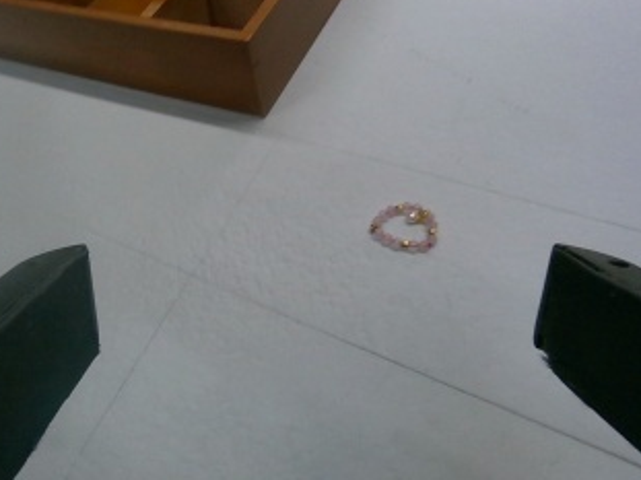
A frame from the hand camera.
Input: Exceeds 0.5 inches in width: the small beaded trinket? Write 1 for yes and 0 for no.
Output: 1
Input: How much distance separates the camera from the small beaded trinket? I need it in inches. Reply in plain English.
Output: Its depth is about 8 inches.
